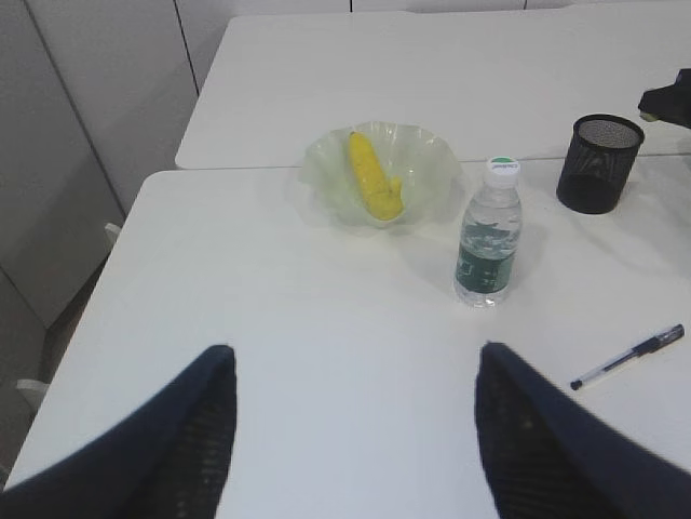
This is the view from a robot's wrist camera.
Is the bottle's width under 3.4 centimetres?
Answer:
No.
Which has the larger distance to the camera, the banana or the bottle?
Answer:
The banana.
